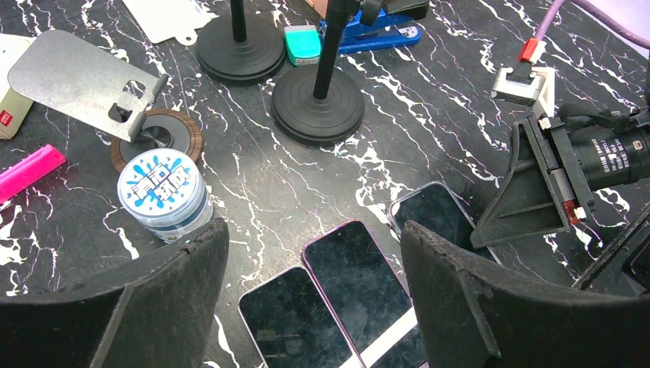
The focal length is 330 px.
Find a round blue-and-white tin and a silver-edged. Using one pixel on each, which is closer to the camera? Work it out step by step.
Round blue-and-white tin: pixel (162, 192), depth ≈ 26.6 cm
Silver-edged: pixel (291, 322), depth ≈ 29.3 cm
Compare the depths: 26.6 < 29.3
Answer: round blue-and-white tin
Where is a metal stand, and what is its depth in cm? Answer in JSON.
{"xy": [77, 73], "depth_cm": 27.0}
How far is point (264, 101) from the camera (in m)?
0.399
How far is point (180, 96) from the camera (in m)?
0.389
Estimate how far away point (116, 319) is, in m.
0.067
